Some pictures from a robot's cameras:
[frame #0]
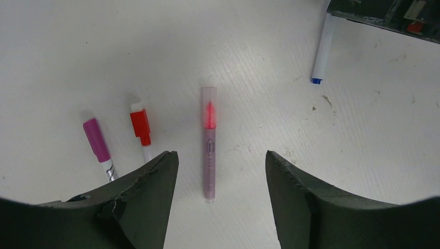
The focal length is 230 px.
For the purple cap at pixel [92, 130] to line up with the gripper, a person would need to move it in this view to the right.
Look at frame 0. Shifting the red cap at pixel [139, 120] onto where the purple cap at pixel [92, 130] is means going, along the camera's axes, 0.044m left, 0.009m down and 0.001m forward.
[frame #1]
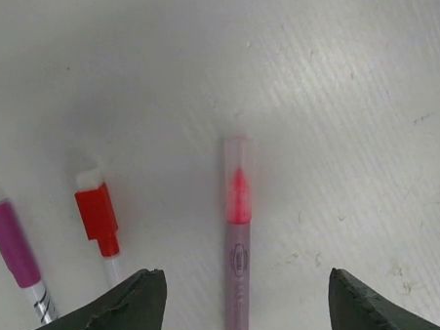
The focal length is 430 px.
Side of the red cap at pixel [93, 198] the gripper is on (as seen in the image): right
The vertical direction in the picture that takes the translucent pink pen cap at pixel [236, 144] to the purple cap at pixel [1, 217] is down.
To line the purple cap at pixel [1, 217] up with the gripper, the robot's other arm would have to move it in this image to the right.
